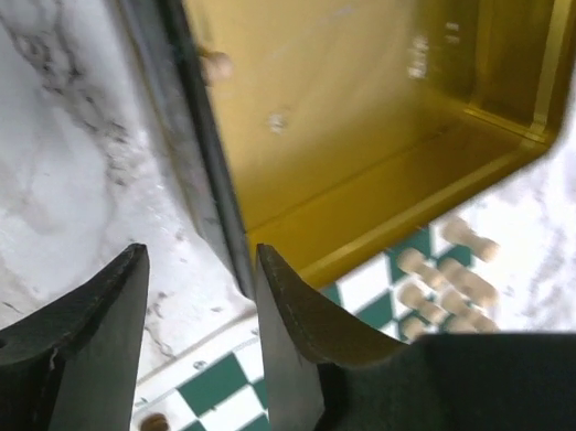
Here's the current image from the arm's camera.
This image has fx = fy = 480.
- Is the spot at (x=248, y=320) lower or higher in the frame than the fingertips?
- The spot at (x=248, y=320) is lower in the frame.
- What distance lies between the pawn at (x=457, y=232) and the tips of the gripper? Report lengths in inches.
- 9.2 in away.
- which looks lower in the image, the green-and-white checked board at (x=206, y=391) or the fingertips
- The green-and-white checked board at (x=206, y=391) is lower in the image.
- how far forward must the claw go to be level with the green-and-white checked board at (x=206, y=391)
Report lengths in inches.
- The green-and-white checked board at (x=206, y=391): 0.3 in.
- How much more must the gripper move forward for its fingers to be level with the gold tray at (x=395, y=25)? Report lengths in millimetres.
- Estimated 112 mm.
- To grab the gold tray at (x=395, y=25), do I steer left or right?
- Right!
